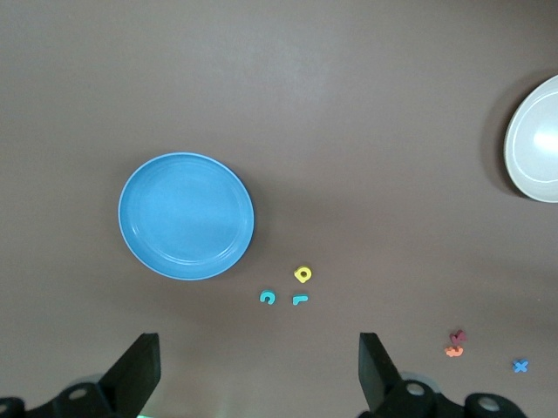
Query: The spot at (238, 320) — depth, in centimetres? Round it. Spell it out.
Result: Fifty-eight centimetres
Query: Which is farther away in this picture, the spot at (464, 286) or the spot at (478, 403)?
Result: The spot at (464, 286)
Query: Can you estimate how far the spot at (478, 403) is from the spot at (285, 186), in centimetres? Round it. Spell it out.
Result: Forty-four centimetres
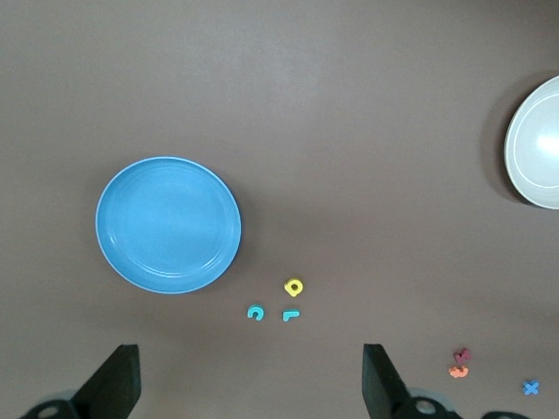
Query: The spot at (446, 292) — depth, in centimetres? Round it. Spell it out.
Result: Sixty-one centimetres
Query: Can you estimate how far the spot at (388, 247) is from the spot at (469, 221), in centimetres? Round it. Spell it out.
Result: Thirteen centimetres
